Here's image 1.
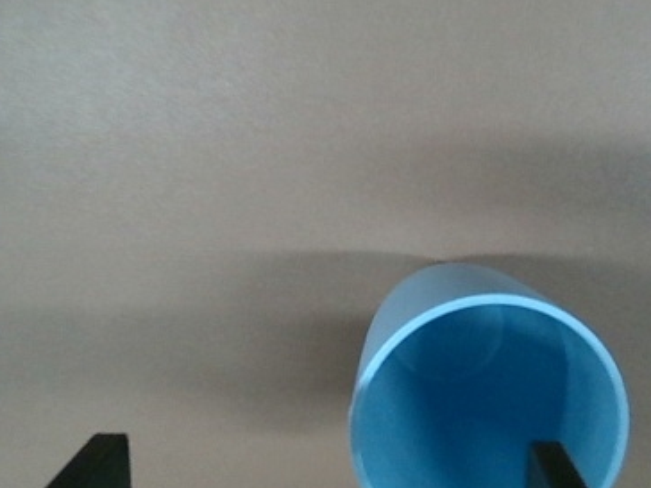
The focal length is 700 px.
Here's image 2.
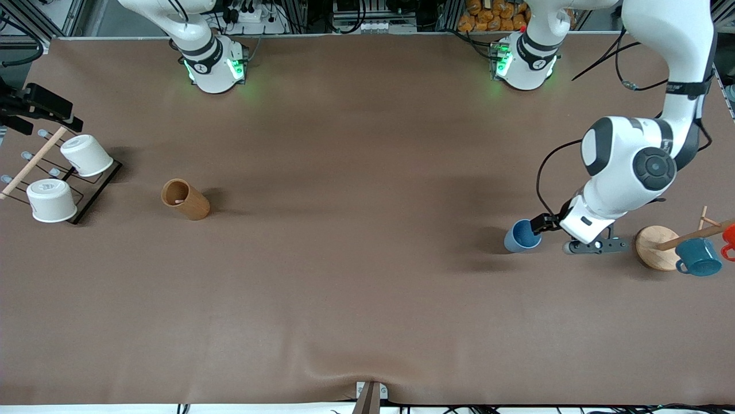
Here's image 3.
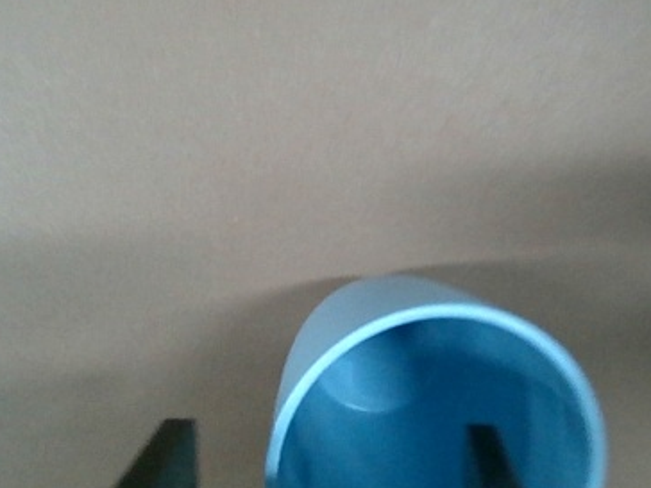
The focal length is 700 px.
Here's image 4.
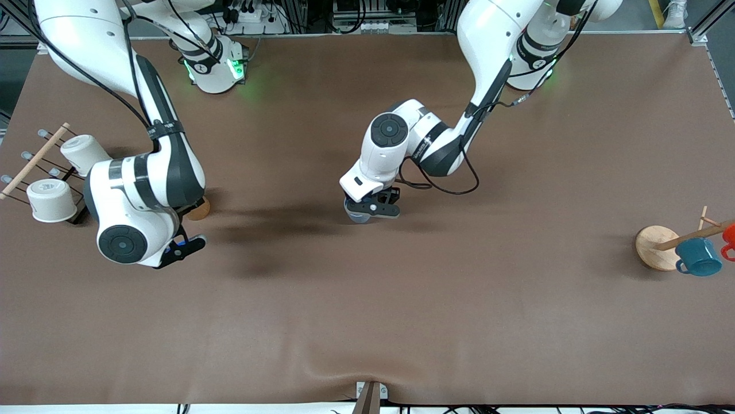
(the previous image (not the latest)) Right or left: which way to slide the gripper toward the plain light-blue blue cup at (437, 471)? right
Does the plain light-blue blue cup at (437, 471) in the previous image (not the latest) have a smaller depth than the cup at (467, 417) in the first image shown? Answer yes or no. yes
